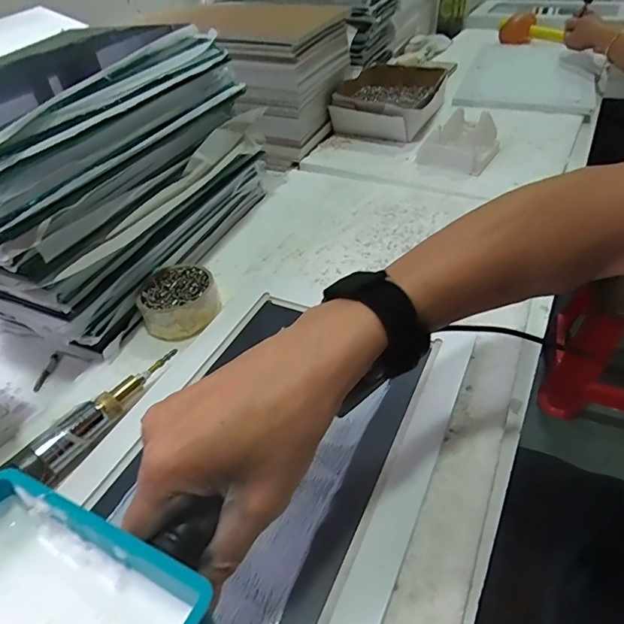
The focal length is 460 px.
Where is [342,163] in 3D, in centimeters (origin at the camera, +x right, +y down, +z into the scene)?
(5.2, -25.5, 78.2)

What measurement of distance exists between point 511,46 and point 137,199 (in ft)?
4.468

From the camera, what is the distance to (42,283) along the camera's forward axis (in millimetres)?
402

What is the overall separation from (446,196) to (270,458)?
578mm

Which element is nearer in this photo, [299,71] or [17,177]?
[17,177]

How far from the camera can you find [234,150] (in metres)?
0.600

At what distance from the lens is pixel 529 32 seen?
1.420m

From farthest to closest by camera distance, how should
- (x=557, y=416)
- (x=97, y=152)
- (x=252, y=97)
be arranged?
(x=557, y=416) > (x=252, y=97) > (x=97, y=152)

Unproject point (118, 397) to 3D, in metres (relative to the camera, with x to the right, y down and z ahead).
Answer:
(-0.175, 0.077, 0.412)

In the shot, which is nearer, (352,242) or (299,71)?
(352,242)

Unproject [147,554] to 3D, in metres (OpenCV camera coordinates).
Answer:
(-0.056, 0.083, 0.156)

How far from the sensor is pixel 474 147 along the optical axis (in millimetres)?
756

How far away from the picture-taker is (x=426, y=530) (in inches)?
12.64

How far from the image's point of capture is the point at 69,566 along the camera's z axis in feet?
0.564

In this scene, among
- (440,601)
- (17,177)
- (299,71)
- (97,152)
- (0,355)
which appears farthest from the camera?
(299,71)

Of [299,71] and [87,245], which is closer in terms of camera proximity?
[87,245]

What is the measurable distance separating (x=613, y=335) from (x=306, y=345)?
1.338 meters

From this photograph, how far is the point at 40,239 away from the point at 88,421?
0.529ft

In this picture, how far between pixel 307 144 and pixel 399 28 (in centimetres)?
75.8

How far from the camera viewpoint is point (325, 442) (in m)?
0.369

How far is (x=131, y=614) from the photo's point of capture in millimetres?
160

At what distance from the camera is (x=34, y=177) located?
1.276 ft

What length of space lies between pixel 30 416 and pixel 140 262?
0.620 ft
